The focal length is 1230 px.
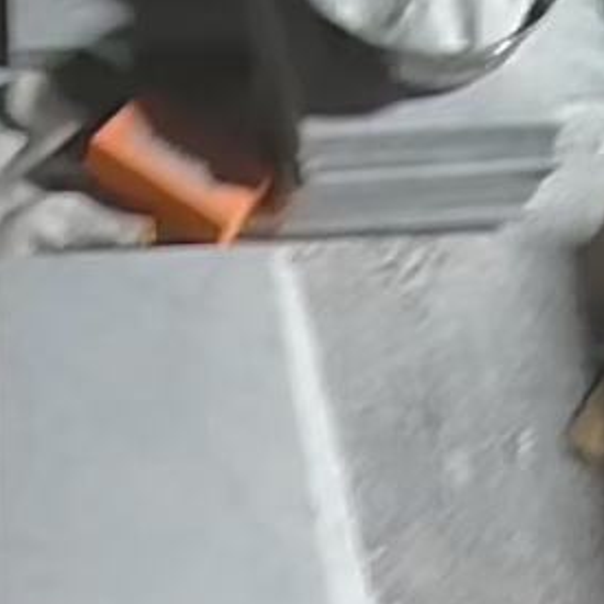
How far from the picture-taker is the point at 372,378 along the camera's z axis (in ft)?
2.239

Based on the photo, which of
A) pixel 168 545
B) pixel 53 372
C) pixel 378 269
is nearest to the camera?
pixel 168 545

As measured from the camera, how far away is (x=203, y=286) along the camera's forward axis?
654mm

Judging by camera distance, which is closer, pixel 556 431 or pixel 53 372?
pixel 53 372

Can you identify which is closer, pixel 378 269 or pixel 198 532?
pixel 198 532

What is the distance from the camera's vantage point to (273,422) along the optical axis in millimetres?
597

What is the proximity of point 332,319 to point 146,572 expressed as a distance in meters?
0.217

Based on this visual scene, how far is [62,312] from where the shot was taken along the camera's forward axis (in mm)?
633

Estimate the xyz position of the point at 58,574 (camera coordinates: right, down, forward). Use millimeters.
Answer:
(-106, 119, 529)

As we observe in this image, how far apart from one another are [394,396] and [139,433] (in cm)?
15.6

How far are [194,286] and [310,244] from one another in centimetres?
11.5

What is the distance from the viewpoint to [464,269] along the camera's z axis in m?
0.746

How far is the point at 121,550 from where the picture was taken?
0.541 metres

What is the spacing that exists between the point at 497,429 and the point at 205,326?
0.170 m

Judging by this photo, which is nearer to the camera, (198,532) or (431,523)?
(198,532)

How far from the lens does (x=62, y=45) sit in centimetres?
80.7

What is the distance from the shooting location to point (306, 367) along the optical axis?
2.077 ft

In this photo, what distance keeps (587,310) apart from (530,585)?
0.189m

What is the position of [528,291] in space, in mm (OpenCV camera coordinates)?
(135, -6, 737)

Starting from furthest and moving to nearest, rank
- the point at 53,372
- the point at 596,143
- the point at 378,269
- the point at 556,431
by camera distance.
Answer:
1. the point at 596,143
2. the point at 378,269
3. the point at 556,431
4. the point at 53,372

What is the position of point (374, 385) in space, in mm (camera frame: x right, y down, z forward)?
(40, 46, 680)

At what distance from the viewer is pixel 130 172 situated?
0.699 meters

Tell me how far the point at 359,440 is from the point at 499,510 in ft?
0.270
